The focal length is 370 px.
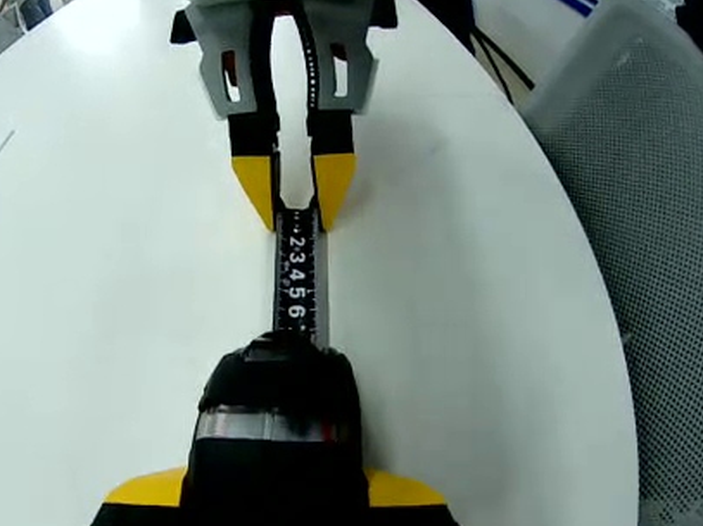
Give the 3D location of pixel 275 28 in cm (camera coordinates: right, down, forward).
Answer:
(-8.3, -31.2, 40.0)

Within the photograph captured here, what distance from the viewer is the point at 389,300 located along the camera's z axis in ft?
0.617

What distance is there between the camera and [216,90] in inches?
6.27

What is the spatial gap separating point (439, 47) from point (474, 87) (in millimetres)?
102

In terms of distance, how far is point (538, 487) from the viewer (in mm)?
139

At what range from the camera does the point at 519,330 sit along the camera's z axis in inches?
7.29

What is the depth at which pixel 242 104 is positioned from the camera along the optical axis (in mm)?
164

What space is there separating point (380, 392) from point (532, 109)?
30.4 centimetres

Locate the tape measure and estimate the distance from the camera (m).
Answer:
(277,414), 0.074 m

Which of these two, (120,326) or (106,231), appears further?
(106,231)

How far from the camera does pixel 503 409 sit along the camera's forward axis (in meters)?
0.160

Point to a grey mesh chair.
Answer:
(684,235)

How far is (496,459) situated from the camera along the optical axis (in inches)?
5.76

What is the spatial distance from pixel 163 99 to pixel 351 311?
28.0cm

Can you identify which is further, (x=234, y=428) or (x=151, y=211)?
(x=151, y=211)

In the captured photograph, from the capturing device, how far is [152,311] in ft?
0.568

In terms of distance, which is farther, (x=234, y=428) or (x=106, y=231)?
(x=106, y=231)

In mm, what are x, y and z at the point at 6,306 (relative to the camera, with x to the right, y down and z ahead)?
(-233, 21, 164)

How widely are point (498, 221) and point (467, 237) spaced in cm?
3.0
